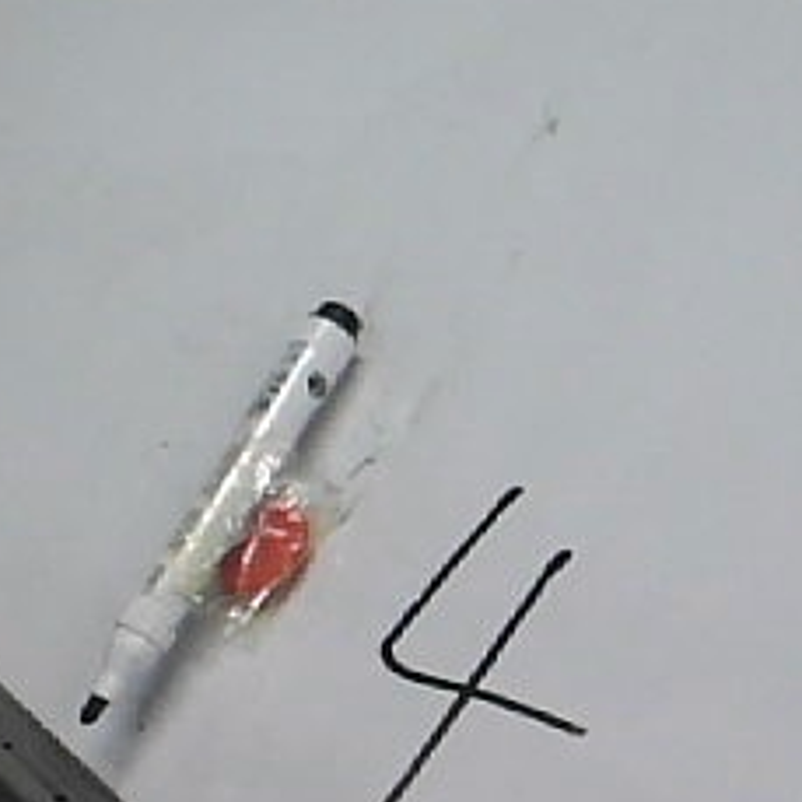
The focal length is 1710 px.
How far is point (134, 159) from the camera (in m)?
0.59
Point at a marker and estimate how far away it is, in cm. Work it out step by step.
Pixel: (316, 362)
Edges: (87, 722), (347, 310)
Span in pixels = sqrt((347 - 87)^2 + (722 - 310)^2) = 487 px
True span ≈ 13.5 cm
Distance from the camera = focal length * true span / span in pixels = 1710 * 13.5 / 487 = 47.4 cm
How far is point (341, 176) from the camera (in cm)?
52.1
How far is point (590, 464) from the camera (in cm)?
41.0
